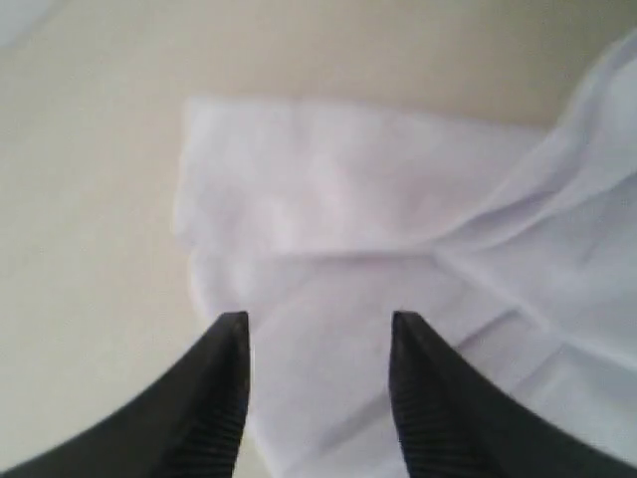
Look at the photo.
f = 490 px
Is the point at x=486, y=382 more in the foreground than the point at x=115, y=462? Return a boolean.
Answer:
False
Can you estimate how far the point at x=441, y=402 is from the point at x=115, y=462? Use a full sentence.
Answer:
The segment joining the point at x=115, y=462 and the point at x=441, y=402 has a length of 1.9 in.
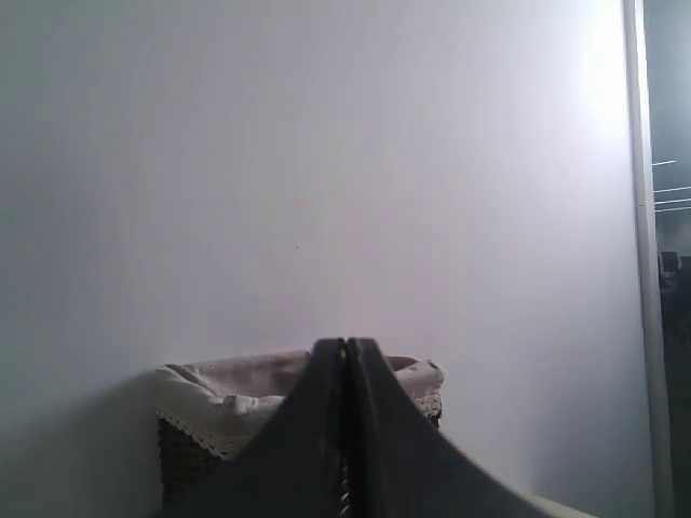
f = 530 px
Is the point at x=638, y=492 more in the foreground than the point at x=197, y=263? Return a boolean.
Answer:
False
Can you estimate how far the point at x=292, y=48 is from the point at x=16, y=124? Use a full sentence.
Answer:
The segment joining the point at x=16, y=124 and the point at x=292, y=48 has a length of 15.7 in.
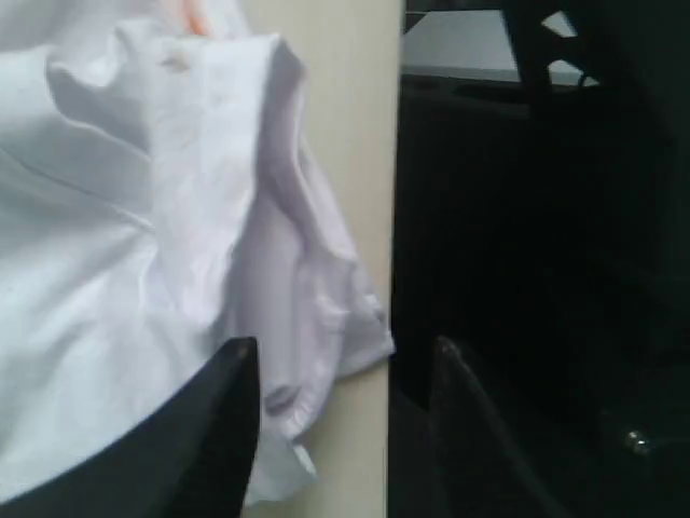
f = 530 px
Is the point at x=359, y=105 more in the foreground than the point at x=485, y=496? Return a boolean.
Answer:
False
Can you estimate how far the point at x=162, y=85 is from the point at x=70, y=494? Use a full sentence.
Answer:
The segment joining the point at x=70, y=494 and the point at x=162, y=85 has a length of 5.0 in.
